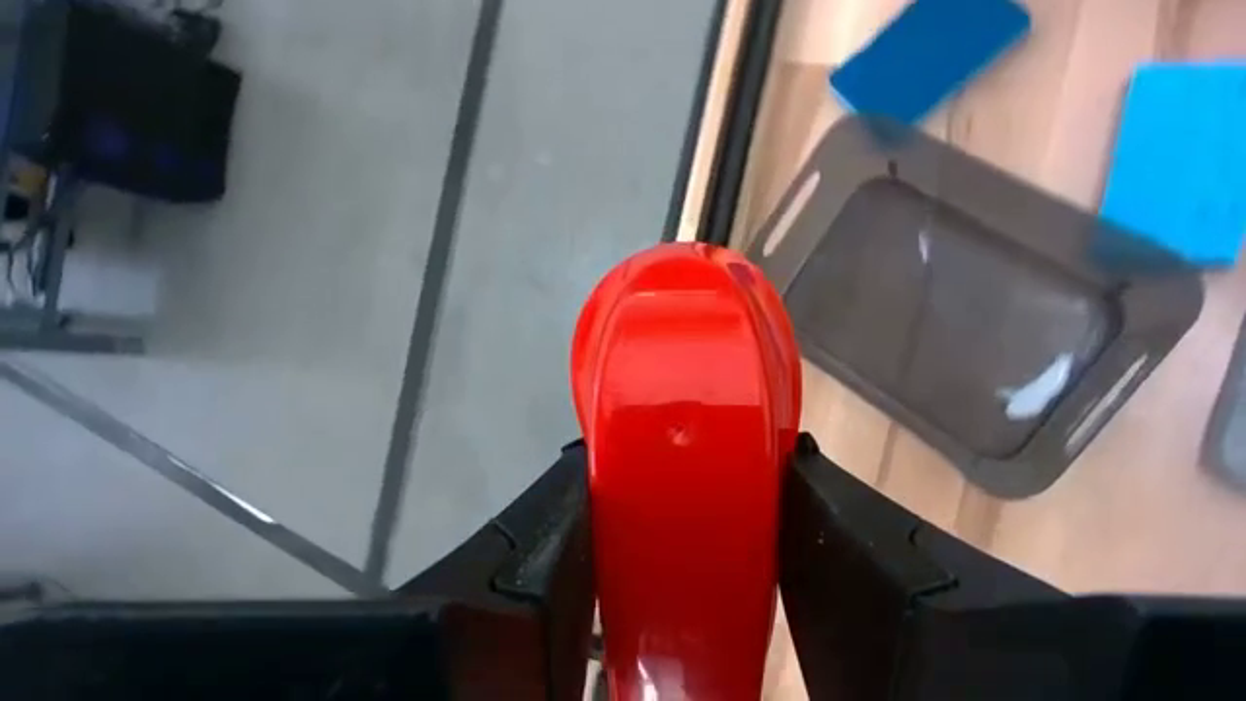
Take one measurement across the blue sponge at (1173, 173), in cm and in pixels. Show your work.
Physical size ~ 9.9 cm
Opposite edges: (1173, 65), (1173, 250)
Size in the image = 250 - 65 = 185 px
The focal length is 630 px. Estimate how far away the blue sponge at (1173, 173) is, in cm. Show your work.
Depth = focal length * physical size / size in the image = 630 * 9.9 / 185 = 33.7 cm
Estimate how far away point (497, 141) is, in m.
1.691
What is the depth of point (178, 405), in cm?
235.4
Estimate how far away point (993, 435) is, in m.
0.373
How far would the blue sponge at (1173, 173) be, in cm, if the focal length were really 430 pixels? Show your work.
Depth = focal length * physical size / size in the image = 430 * 9.9 / 185 = 23.0 cm
